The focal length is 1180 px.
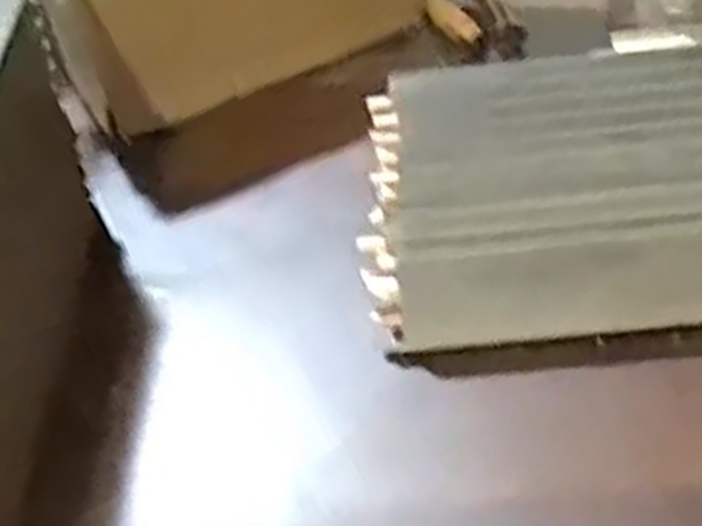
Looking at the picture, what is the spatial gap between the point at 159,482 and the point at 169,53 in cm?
31.8

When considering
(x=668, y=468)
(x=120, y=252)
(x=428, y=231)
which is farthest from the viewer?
(x=120, y=252)

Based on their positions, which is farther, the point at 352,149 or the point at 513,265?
the point at 352,149

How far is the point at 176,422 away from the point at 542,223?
234 millimetres

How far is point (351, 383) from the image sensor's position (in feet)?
2.158

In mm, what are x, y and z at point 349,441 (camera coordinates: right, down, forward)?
(-1, 96, 633)

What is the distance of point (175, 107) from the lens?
0.824 metres

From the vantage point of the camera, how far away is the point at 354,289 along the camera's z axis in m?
0.698

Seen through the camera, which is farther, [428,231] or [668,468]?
[428,231]

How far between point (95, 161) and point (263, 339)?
20.8 cm

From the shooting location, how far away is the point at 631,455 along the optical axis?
1.979 ft

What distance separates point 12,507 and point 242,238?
218mm

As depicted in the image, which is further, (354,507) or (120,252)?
(120,252)

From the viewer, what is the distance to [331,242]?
0.728 metres

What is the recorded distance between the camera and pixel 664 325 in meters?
0.656

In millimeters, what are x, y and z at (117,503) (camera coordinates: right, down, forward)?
(-122, 126, 624)

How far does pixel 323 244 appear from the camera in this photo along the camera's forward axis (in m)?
0.728

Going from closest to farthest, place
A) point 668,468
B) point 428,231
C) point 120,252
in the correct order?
point 668,468 < point 428,231 < point 120,252

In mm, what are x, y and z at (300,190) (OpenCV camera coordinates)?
(-32, -47, 764)

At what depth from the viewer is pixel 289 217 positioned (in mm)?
750

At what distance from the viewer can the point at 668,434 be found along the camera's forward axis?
61.3cm

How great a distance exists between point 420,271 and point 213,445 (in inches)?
5.79

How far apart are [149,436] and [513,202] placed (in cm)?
24.5
